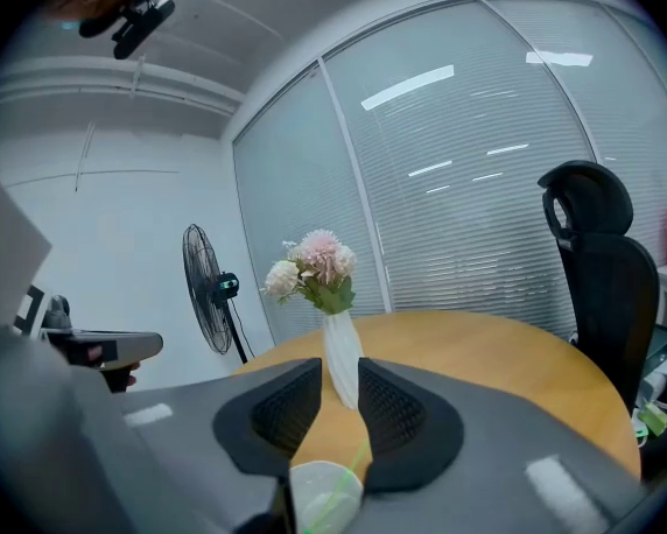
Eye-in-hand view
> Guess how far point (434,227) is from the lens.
26.8 inches
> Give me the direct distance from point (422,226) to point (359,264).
14.1 inches
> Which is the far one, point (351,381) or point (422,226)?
point (422,226)
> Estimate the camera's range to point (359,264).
35.5 inches
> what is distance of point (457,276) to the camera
25.7 inches
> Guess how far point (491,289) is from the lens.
22.7 inches
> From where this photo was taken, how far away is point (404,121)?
25.7 inches
